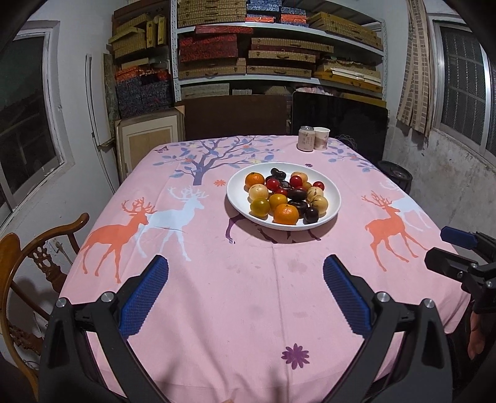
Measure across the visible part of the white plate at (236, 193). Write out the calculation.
Real size ~ 25.4 cm
Edge pixels: (227, 185), (340, 207)
Size in pixels = sqrt((340 - 227)**2 + (207 - 185)**2) = 115 px
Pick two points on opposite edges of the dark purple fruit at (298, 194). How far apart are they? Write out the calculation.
Real size ~ 4.0 cm
Edge pixels: (287, 194), (306, 194)
Size in pixels = 306 - 287 = 19 px
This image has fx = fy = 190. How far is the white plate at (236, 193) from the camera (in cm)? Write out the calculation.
Depth = focal length * real size / size in pixels = 190 * 25.4 / 115 = 42.0 cm
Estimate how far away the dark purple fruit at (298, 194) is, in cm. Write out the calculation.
Depth = focal length * real size / size in pixels = 190 * 4.0 / 19 = 40.0 cm
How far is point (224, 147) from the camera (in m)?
0.726
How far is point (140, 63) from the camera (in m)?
1.171
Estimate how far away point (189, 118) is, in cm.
139.2
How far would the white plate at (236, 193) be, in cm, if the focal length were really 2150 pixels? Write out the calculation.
Depth = focal length * real size / size in pixels = 2150 * 25.4 / 115 = 474.9 cm
